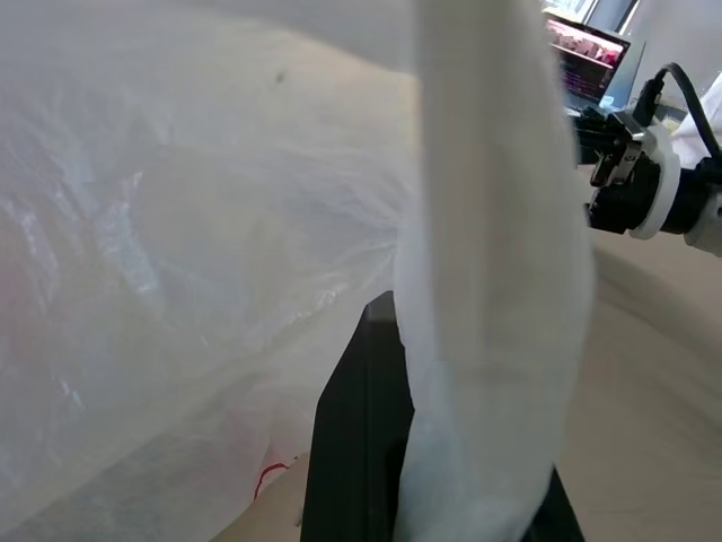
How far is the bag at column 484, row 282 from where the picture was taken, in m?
I'd estimate 0.061 meters.
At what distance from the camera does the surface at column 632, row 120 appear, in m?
0.290 meters from the camera.
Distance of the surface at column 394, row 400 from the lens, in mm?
62 millimeters or so.
